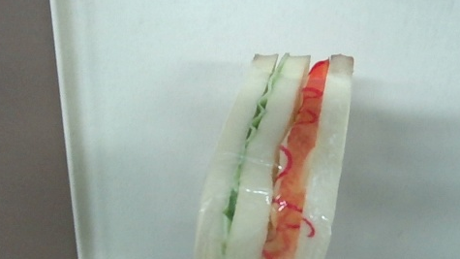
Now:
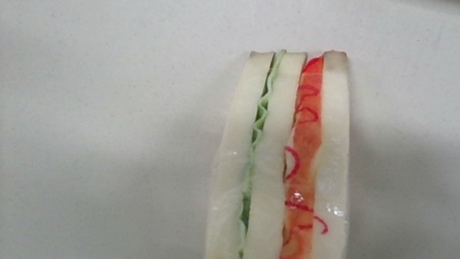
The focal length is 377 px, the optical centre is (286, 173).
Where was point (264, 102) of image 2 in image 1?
moved
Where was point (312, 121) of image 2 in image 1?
moved
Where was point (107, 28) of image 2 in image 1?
[185, 27]
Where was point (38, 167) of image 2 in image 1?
[135, 148]
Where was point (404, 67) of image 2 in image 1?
[426, 30]
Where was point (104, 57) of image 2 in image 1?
[183, 51]
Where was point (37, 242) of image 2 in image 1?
[138, 210]
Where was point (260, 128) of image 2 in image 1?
moved
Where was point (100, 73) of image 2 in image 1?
[181, 64]
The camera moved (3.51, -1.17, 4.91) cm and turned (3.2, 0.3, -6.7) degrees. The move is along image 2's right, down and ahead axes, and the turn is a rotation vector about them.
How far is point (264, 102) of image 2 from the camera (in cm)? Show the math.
In image 1: it moved, so can't triangulate
Estimated depth ≈ 14.7 cm
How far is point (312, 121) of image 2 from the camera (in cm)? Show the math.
In image 1: it moved, so can't triangulate
Estimated depth ≈ 13.9 cm
